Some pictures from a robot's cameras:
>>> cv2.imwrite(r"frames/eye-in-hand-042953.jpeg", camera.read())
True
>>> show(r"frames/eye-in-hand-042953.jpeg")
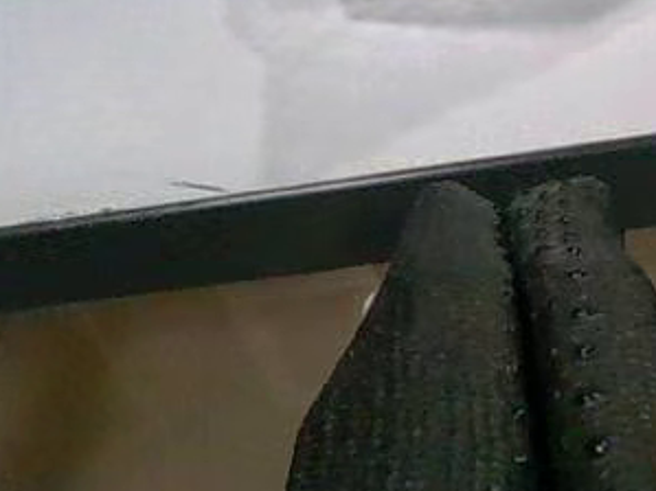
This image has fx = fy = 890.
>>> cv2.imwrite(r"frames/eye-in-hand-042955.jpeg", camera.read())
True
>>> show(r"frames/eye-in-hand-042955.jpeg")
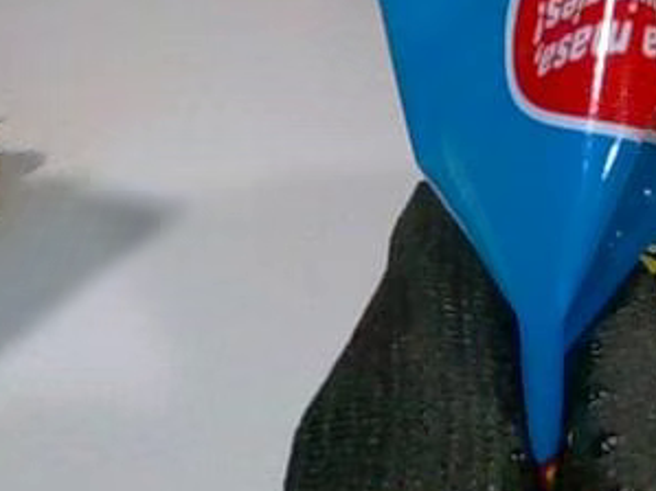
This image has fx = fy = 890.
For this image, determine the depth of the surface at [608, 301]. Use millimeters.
Approx. 72 mm
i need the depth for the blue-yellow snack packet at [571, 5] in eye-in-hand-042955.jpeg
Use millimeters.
Approx. 73 mm
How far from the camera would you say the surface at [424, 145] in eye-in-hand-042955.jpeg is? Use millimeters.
Approx. 79 mm
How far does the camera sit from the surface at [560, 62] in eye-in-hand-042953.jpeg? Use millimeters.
Approx. 147 mm
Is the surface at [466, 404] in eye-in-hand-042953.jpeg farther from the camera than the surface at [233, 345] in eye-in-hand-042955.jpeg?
No
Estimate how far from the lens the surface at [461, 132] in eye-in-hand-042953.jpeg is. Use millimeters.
Approx. 144 mm
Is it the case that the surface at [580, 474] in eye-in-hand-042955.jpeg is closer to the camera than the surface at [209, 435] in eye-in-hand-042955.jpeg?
Yes
